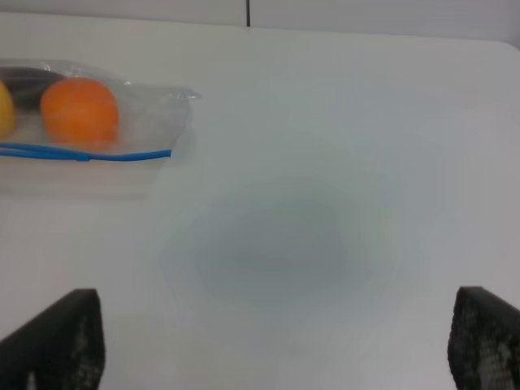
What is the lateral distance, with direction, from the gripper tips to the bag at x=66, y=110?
18.2 cm left
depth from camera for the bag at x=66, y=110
About 48.9 cm
